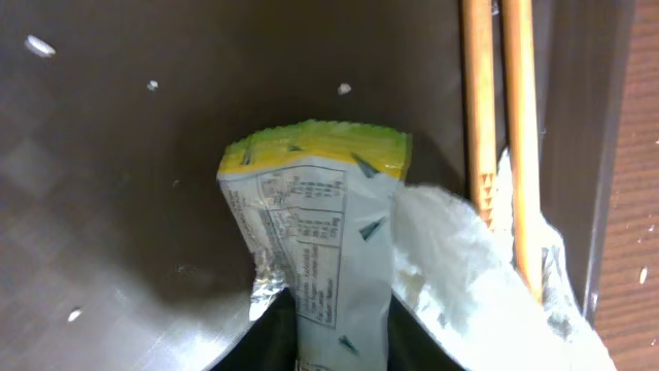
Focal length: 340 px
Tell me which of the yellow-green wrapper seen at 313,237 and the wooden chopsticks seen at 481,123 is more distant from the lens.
the wooden chopsticks
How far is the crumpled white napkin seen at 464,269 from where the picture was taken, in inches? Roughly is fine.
4 in
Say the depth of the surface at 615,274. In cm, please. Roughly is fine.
13 cm
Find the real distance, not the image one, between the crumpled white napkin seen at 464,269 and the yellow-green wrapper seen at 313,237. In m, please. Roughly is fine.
0.05 m
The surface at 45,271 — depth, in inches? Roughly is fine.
4 in
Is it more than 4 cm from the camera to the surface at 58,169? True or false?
true
